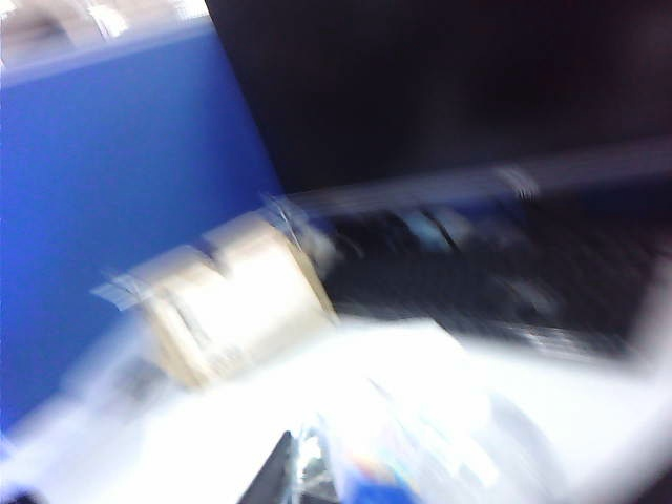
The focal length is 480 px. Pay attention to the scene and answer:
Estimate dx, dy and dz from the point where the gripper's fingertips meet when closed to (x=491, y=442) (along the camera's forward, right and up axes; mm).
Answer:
(269, 123, -109)

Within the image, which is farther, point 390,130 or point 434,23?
point 390,130

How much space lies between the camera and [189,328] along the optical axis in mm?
563

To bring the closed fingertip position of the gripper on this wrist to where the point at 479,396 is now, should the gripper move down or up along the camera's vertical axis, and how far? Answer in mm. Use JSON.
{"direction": "down", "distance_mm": 88}

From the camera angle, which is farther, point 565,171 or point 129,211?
point 129,211

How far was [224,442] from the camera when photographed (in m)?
0.471

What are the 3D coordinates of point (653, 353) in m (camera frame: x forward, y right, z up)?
(0.386, 0.251, -0.083)

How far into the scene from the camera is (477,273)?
499mm

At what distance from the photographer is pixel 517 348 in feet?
1.455

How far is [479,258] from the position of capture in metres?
0.519

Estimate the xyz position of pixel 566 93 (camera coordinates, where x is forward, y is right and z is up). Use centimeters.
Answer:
(40.4, 18.9, 13.2)

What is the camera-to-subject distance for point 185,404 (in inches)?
21.62

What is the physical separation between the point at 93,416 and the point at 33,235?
24.3cm

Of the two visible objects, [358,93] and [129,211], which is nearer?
[358,93]

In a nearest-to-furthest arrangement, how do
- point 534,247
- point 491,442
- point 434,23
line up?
point 491,442
point 434,23
point 534,247

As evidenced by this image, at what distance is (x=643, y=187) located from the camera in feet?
1.691

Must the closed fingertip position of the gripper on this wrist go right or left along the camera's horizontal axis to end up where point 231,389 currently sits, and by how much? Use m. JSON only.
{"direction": "left", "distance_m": 0.117}

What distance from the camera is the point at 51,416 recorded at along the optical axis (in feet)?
2.051

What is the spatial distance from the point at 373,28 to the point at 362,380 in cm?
34.1

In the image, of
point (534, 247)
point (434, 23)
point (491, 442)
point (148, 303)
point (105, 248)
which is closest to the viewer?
point (491, 442)

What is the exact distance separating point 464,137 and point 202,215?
48.0 centimetres

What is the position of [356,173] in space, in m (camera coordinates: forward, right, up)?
(0.550, 0.017, 0.088)

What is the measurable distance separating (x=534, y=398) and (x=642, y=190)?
281 millimetres

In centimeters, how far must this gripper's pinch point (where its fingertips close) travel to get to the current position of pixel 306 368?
44.9

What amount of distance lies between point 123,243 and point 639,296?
64.4 cm

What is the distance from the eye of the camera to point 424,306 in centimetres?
49.3

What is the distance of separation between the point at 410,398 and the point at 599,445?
15.5cm
